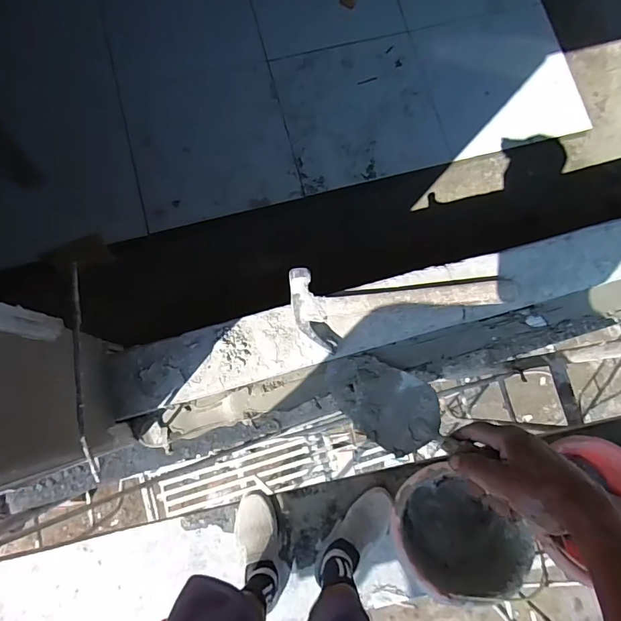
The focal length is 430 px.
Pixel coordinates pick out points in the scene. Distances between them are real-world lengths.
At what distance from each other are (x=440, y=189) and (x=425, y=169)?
8.9 centimetres

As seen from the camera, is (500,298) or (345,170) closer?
(500,298)

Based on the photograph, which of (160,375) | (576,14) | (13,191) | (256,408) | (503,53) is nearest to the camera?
(160,375)

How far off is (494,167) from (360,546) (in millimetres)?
1220

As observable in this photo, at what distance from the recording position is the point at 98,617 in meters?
1.062

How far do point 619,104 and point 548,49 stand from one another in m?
0.308

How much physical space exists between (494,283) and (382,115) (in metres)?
1.086

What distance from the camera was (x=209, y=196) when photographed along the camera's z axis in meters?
1.351

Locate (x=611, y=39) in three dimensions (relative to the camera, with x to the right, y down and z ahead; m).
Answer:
(1.093, -0.983, 1.552)

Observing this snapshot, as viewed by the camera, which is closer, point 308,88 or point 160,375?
point 160,375

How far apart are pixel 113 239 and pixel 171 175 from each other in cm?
26.8

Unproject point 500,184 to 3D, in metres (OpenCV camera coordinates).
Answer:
(0.627, -0.414, 1.407)

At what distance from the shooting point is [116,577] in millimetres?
1074

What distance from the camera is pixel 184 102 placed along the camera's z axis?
4.767 feet

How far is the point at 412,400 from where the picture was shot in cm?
53.6

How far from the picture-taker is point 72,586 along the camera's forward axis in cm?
107.3

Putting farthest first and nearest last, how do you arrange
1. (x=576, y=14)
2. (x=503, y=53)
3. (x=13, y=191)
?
(x=576, y=14) > (x=503, y=53) > (x=13, y=191)

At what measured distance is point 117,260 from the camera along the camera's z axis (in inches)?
51.84

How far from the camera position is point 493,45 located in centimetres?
143.5

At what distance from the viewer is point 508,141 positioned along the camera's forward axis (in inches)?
55.09

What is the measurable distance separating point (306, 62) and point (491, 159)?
2.288 ft

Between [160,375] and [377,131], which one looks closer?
[160,375]

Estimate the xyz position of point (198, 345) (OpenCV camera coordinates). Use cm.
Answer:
(-13.1, 4.1, 50.1)
